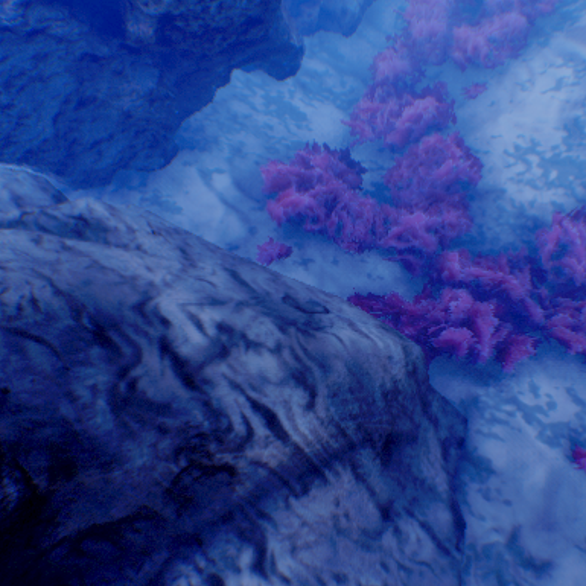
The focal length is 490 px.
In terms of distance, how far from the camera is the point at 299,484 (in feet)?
11.1

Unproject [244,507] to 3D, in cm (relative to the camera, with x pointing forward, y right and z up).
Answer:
(322, -31, -145)

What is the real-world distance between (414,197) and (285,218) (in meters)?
2.07

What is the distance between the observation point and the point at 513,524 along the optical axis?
4374 mm

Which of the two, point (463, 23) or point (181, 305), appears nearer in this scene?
point (181, 305)

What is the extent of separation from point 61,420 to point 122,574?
3.22 feet

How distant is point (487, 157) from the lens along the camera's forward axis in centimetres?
817

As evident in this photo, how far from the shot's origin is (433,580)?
3.82m

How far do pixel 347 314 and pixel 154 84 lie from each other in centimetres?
501

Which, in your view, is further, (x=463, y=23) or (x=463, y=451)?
(x=463, y=23)

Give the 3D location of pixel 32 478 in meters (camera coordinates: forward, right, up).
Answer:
(2.35, -1.17, -0.86)

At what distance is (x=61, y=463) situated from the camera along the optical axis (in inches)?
98.1

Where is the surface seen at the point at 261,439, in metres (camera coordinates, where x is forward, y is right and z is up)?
(2.99, -0.18, -0.91)

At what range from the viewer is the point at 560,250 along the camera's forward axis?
7044mm

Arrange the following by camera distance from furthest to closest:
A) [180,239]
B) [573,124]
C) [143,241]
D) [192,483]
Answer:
[573,124]
[180,239]
[143,241]
[192,483]

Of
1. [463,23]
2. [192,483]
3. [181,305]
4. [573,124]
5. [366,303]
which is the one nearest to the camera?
[192,483]

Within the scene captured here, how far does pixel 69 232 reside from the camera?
3813 mm

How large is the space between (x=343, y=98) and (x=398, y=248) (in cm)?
448

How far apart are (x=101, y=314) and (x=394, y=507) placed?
2.79 metres

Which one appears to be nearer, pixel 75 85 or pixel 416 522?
pixel 416 522

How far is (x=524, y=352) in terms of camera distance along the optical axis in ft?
18.2

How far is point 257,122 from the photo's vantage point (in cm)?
950

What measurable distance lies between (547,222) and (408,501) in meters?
5.31
